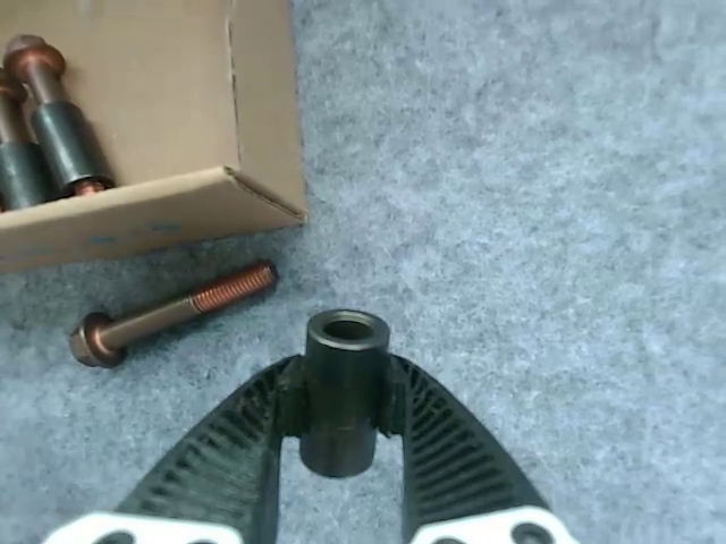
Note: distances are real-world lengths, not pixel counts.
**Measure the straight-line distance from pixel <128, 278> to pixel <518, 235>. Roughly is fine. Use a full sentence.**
In the real scene, pixel <128, 278> and pixel <518, 235> are separated by 14 centimeters, point to point.

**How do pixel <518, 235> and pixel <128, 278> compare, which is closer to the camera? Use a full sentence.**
Depth-wise, of pixel <518, 235> and pixel <128, 278>, the nearer is pixel <518, 235>.

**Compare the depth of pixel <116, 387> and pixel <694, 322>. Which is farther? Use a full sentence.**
Comparing pixel <116, 387> with pixel <694, 322>, the object at greater depth is pixel <116, 387>.

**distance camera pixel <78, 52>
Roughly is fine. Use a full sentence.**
In this image, the depth of pixel <78, 52> is roughly 21 centimeters.

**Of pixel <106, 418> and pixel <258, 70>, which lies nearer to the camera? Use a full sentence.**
In the comparison between pixel <106, 418> and pixel <258, 70>, the closer to the camera is pixel <258, 70>.

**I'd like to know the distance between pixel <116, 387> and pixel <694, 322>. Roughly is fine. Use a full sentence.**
A straight line from pixel <116, 387> to pixel <694, 322> would be 19 centimeters long.

